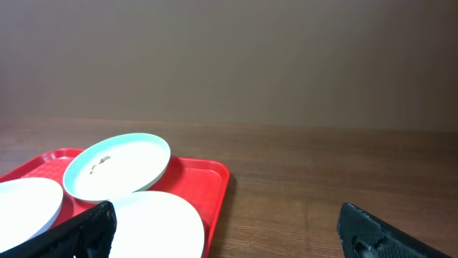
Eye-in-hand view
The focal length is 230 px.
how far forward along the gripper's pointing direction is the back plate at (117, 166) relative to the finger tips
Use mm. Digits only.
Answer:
296
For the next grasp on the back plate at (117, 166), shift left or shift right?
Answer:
left
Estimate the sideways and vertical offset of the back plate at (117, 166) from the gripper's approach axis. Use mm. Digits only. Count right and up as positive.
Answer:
(-210, -178)
